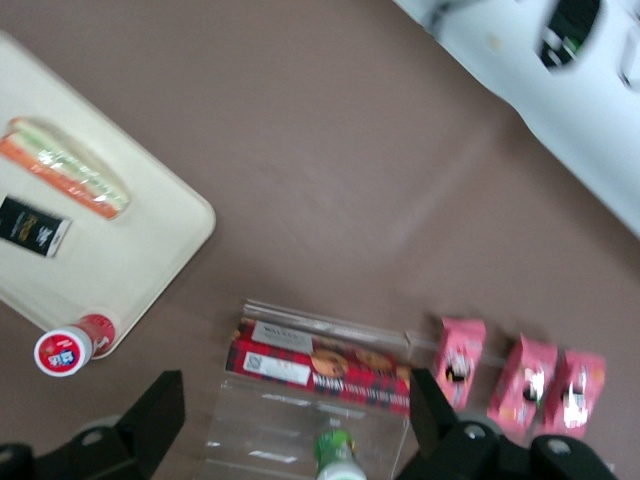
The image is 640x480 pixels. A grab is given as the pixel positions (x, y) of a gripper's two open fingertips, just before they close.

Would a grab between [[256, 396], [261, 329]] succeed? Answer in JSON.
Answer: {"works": false, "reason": "off_balance"}

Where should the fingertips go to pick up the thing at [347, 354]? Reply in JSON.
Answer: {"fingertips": [[288, 396], [306, 326]]}

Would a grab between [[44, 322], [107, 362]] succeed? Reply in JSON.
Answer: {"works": true}

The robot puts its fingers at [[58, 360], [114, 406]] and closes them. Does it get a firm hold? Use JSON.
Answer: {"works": false, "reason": "finger_hits_object"}

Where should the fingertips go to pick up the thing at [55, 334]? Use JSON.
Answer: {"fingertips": [[57, 318], [92, 370]]}

